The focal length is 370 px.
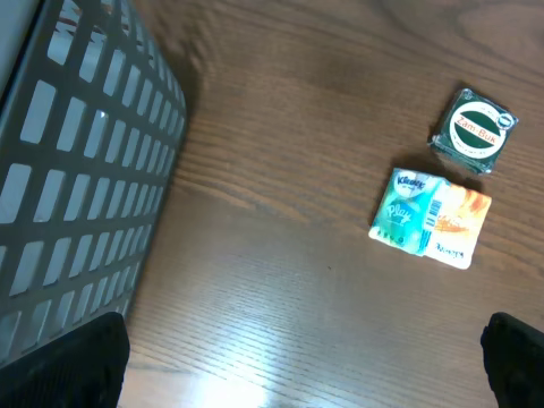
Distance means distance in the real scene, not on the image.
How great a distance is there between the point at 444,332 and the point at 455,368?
3.8 centimetres

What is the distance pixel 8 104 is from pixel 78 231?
0.101 m

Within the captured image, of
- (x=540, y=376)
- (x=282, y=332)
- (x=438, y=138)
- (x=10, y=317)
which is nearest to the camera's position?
(x=540, y=376)

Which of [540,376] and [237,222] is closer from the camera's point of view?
[540,376]

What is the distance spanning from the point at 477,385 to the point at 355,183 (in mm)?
242

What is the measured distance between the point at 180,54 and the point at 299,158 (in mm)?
169

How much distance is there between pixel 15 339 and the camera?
0.195 metres

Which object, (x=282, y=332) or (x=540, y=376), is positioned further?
(x=282, y=332)

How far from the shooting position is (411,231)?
0.326m

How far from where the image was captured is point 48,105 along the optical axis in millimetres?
171

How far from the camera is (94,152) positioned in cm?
22.1

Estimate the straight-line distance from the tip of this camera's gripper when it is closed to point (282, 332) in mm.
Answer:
300

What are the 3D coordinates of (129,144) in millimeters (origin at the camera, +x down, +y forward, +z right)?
(-42, 266, -99)

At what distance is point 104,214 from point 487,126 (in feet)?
1.134

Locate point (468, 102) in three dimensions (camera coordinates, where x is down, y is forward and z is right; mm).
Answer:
(-100, 345, 193)

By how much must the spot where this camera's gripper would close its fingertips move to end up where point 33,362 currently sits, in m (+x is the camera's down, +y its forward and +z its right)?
(-0.003, -0.021, -0.053)

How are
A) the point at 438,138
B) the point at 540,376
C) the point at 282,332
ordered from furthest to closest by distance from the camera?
the point at 282,332 → the point at 438,138 → the point at 540,376

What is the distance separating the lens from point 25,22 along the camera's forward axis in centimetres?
14.2

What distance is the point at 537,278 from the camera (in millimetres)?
354

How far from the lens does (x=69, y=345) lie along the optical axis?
0.081 meters

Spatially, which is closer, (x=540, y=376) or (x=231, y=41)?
(x=540, y=376)

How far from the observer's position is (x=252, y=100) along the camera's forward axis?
0.392 meters

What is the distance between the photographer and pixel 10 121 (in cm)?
15.0

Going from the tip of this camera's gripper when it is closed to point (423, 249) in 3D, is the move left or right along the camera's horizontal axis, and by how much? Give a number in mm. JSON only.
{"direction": "right", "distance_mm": 132}

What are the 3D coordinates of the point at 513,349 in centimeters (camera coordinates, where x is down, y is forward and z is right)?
(3.2, 7.5, 5.2)

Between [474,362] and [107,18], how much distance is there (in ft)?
1.379

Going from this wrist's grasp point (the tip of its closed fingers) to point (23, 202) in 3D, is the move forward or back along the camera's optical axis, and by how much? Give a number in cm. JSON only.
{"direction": "forward", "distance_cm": 7.7}
